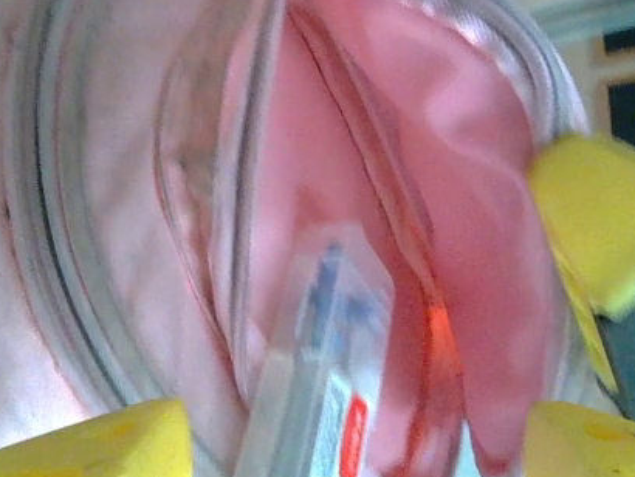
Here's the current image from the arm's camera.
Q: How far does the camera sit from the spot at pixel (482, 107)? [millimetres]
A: 144 millimetres.
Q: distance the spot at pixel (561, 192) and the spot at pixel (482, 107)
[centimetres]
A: 2.7 centimetres.
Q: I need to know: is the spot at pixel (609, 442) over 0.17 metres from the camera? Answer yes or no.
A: No.
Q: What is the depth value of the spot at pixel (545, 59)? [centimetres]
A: 12.7 centimetres.
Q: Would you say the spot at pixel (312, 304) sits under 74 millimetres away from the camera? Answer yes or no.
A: No.
